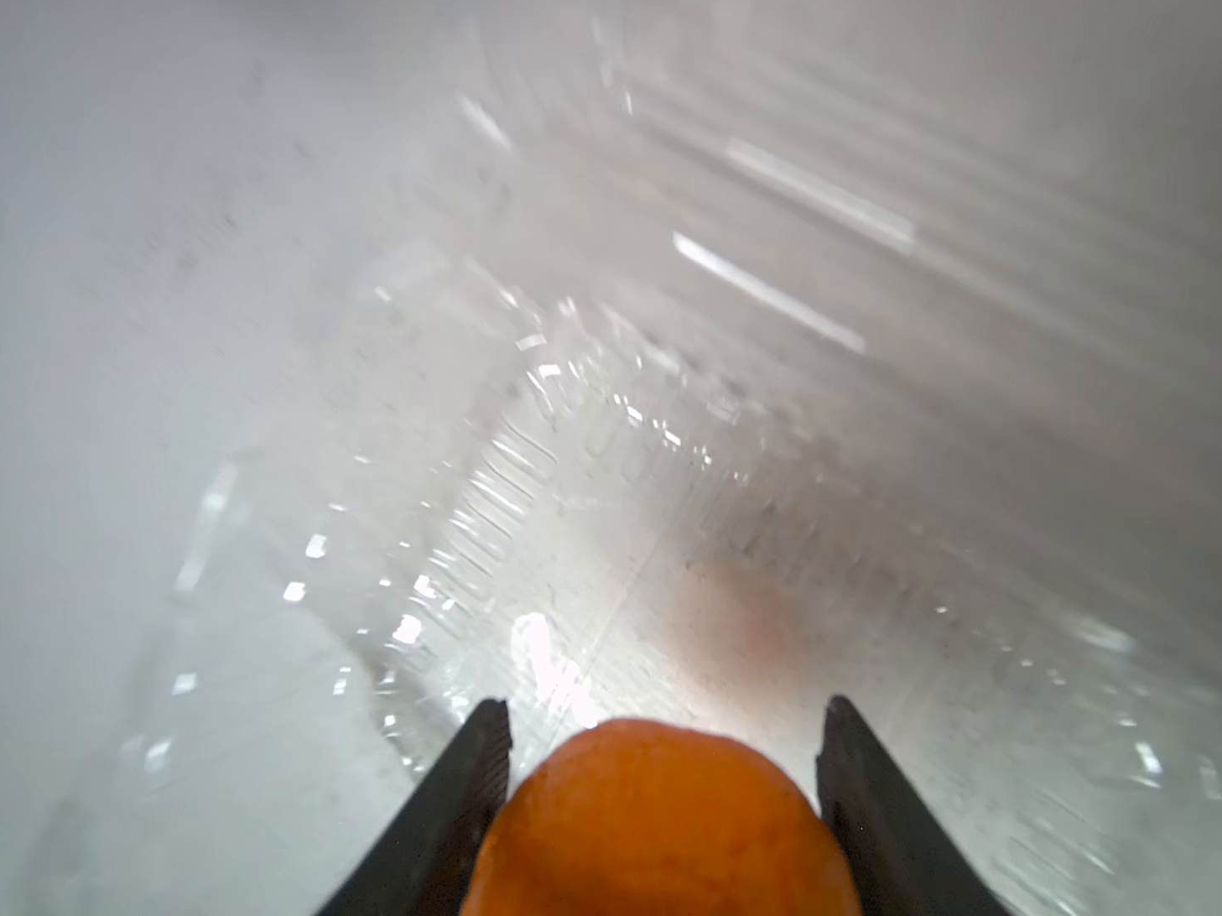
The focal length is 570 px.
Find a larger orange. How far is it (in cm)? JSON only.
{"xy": [653, 823], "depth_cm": 7.1}
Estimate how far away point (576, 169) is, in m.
0.161
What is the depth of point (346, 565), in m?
0.169
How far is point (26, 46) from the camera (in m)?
0.209
